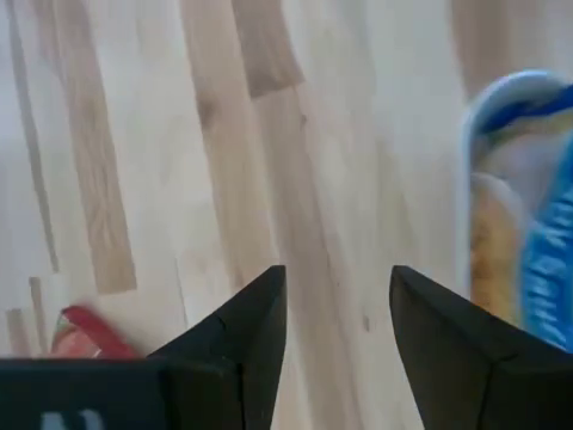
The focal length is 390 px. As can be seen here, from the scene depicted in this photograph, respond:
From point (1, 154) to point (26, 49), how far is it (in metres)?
0.10

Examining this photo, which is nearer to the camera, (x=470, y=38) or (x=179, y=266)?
(x=470, y=38)

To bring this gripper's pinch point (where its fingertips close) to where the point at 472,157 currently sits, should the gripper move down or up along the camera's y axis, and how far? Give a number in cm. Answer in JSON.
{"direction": "up", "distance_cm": 5.1}

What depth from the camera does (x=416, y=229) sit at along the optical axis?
0.733 ft

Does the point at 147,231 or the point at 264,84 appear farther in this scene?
the point at 147,231

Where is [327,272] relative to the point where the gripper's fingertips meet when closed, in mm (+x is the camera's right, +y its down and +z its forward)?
(11, 18, 139)

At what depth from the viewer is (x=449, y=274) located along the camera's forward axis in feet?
0.71

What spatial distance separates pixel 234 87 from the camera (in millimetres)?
271

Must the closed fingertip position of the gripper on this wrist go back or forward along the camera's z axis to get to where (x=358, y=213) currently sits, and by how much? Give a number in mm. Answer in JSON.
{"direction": "forward", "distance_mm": 129}

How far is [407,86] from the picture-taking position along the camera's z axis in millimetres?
222

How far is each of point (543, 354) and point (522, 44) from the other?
197mm

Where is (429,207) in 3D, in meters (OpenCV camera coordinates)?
(0.083, -0.004, 0.220)

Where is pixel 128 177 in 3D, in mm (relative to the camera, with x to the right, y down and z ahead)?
(-127, -30, 315)

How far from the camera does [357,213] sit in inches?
9.36

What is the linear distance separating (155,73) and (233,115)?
7.9 cm

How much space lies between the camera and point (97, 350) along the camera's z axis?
0.30 m

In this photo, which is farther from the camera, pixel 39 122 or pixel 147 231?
pixel 39 122

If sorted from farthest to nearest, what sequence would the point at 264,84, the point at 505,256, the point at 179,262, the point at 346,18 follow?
the point at 179,262, the point at 264,84, the point at 346,18, the point at 505,256

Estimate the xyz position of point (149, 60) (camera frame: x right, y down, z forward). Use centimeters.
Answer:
(-10.5, -11.9, 30.2)

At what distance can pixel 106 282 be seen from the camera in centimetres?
33.0

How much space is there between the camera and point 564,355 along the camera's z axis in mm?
58

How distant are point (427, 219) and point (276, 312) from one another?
16.1 cm

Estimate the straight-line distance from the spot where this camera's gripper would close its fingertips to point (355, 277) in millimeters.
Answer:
136

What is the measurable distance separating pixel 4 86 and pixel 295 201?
1.056ft

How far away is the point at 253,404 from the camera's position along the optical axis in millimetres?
68

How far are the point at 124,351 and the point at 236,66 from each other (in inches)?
9.26

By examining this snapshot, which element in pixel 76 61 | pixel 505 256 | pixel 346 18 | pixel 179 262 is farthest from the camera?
pixel 76 61
